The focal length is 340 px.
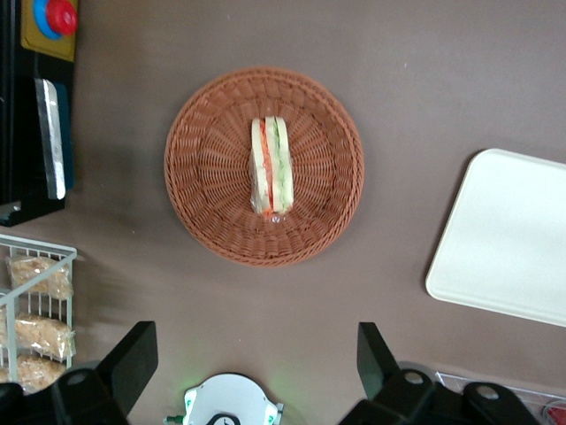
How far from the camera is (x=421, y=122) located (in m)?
0.52

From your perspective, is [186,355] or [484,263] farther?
[186,355]

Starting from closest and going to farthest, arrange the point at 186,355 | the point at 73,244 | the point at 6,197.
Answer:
the point at 6,197 → the point at 73,244 → the point at 186,355

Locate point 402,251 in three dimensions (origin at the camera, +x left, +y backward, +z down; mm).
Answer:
(-201, -585, 59)

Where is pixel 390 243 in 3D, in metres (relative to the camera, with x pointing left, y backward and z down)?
(-0.178, -0.582, 0.046)

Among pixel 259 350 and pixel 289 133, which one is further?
pixel 259 350

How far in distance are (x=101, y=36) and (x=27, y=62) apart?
125mm

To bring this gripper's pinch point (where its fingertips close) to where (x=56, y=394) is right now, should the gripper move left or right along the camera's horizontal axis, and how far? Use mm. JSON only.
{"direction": "left", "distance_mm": 54}

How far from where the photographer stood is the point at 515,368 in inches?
25.18

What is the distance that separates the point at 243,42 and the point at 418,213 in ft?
1.26

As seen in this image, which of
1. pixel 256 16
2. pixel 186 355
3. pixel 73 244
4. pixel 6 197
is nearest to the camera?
pixel 6 197

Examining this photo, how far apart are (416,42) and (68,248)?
2.187 ft

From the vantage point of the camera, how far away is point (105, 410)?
84mm

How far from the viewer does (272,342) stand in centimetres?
65.0

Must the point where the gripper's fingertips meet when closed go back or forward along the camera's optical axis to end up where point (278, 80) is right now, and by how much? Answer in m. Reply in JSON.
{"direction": "forward", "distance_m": 0.309}

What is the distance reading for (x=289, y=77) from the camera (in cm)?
46.8

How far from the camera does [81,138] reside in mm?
556

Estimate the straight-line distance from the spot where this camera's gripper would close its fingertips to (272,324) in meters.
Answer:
0.50

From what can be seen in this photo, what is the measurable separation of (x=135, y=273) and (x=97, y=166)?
197 mm

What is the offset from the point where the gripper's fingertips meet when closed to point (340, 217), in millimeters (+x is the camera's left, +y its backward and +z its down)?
(-94, -355, -52)

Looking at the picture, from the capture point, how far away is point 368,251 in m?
0.59

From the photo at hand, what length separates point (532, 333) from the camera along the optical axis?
617 millimetres

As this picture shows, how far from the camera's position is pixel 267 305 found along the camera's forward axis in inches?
24.73

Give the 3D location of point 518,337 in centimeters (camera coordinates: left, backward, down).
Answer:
(-42.5, -62.1, 22.0)

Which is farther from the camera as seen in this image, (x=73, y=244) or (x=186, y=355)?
(x=186, y=355)

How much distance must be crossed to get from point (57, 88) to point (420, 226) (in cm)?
57.7

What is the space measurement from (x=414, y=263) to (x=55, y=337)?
2.156ft
